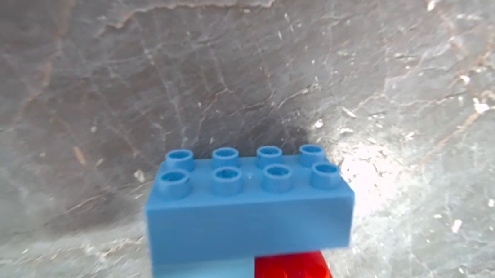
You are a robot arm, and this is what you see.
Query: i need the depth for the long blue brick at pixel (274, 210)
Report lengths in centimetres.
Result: around 8.9cm
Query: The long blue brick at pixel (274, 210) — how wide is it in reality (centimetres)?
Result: around 3.3cm
